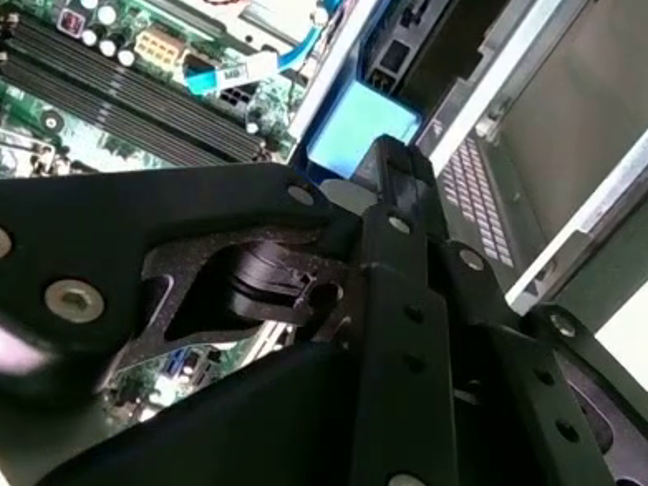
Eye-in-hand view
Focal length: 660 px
Estimate the distance that separates the spot at column 151, row 53 and the spot at column 484, row 198.
Options: 115.2 cm | 31.6 cm | 16.5 cm | 60.3 cm
16.5 cm
Which has the larger depth value, the spot at column 9, row 229 or the spot at column 151, row 53?
Options: the spot at column 9, row 229 | the spot at column 151, row 53
the spot at column 151, row 53
quick check: the spot at column 305, row 267 or the spot at column 522, row 153 closer to cam?
Options: the spot at column 522, row 153 | the spot at column 305, row 267
the spot at column 305, row 267
The spot at column 484, row 198: less than 10 cm from camera?
Options: Yes | No
No
